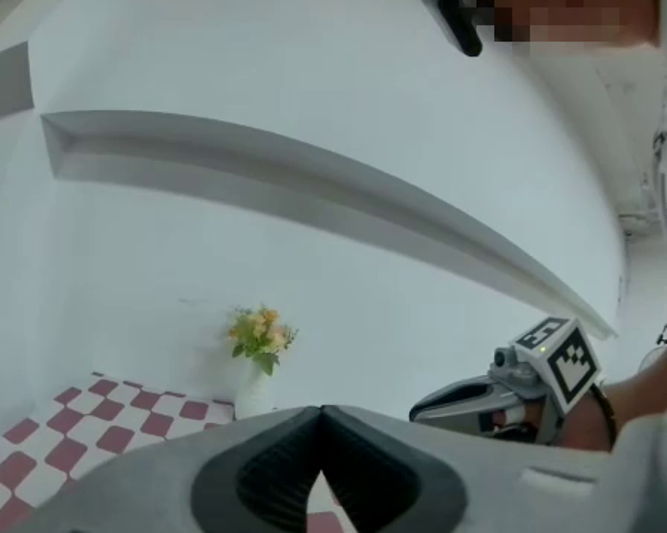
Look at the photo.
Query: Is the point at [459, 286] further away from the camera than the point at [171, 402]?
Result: yep
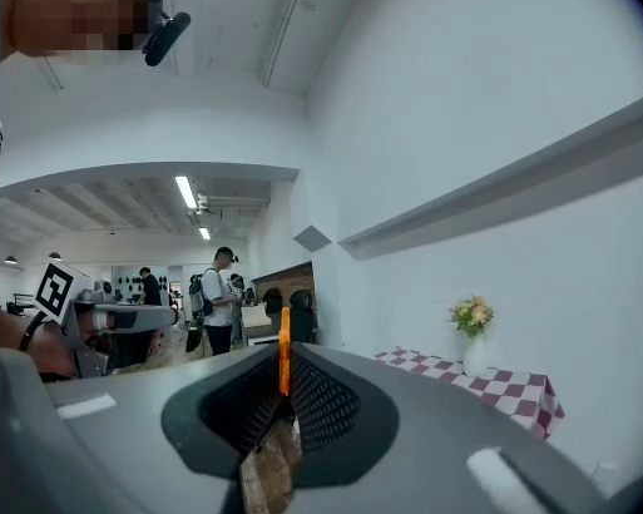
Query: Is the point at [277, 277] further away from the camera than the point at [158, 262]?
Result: nope
